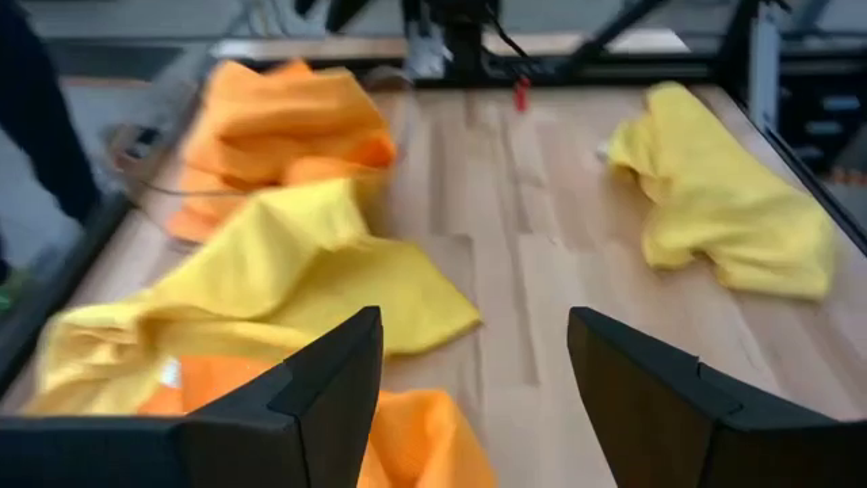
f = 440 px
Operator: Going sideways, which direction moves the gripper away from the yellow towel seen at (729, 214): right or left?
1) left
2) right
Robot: 1
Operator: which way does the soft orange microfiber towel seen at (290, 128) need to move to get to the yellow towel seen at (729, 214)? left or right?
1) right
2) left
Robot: 1
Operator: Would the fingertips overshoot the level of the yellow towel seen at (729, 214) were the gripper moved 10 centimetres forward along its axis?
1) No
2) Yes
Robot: 1
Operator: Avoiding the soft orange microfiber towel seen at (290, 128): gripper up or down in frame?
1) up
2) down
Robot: 2
